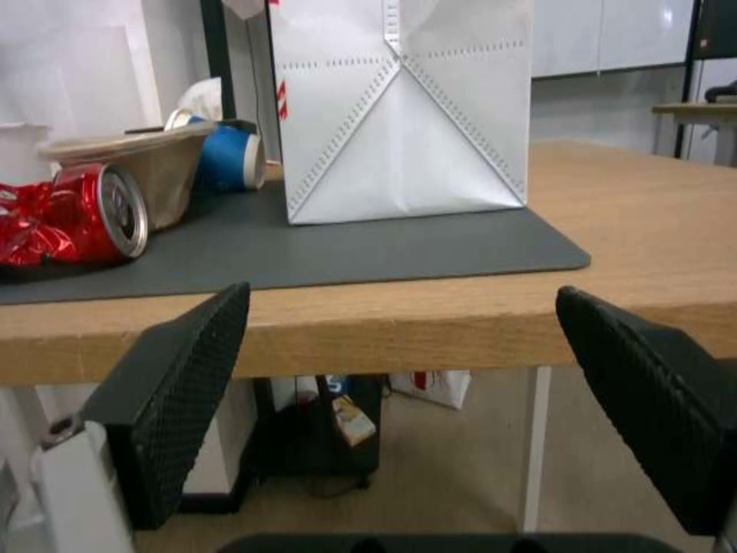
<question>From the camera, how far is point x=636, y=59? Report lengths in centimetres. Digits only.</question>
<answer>226.8</answer>
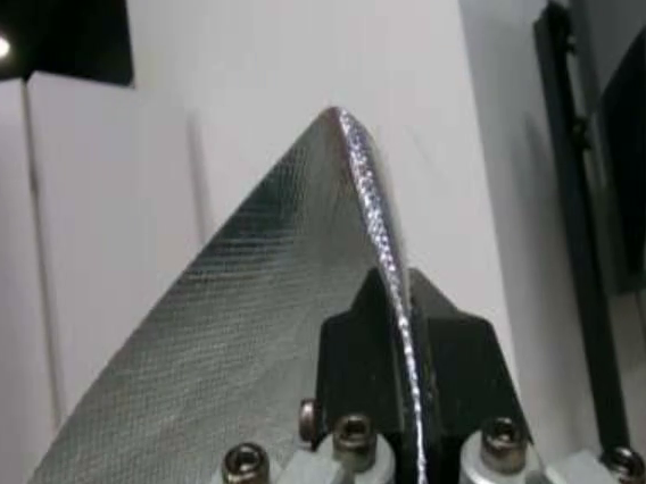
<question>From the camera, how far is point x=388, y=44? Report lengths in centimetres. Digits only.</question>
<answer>112.1</answer>
